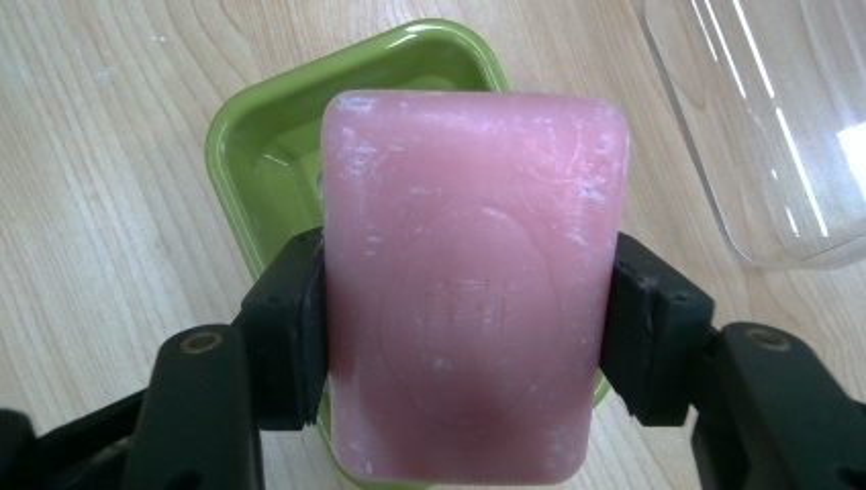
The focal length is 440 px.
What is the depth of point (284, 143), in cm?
14.3
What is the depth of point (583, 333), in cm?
7.9
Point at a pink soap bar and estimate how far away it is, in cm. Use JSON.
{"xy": [472, 178], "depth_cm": 7.0}
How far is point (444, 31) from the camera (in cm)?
12.0
